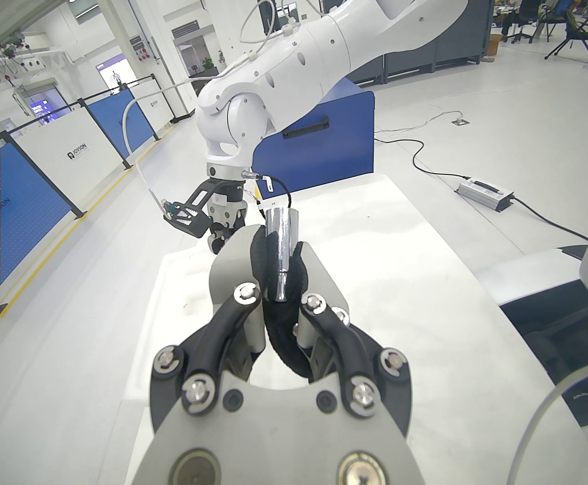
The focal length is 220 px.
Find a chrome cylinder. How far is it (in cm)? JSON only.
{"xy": [280, 221], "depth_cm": 12.8}
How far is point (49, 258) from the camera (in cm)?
223.6
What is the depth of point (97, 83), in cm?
452.8
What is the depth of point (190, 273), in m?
0.522
